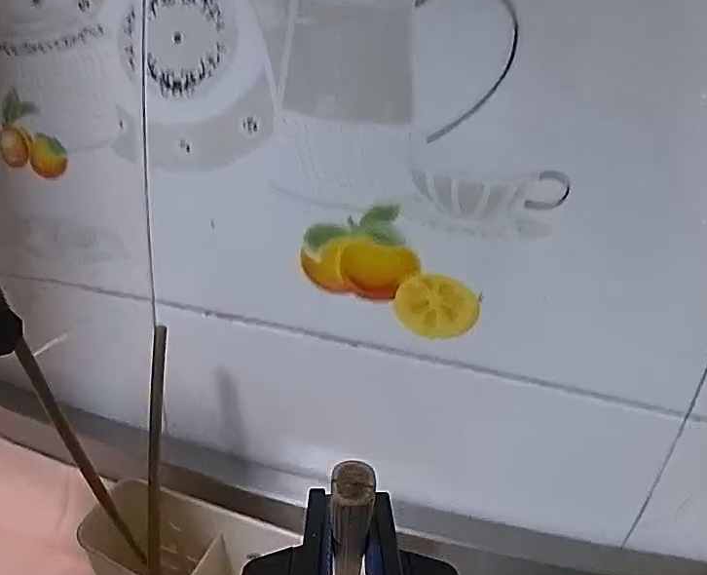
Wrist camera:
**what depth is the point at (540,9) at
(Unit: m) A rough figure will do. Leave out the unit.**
0.24

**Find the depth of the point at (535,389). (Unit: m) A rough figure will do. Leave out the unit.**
0.32

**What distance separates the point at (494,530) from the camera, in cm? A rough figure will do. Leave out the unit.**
36

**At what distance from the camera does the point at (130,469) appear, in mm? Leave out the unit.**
398

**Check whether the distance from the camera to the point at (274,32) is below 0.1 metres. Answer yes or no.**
No

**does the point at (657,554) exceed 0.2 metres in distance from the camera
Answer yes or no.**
Yes

